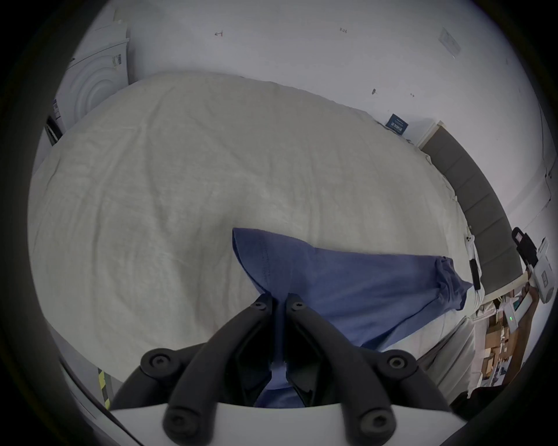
Prompt: how much further back is the point at (283,158) compared to the point at (321,226)
Roughly is fine.
Response: 2 inches

Prompt: In this picture, how far from the camera is the point at (378,231)? Roughly is fine.
Response: 12 inches

Prompt: closer one? the point at (410,144) / the point at (226,218)
Response: the point at (226,218)

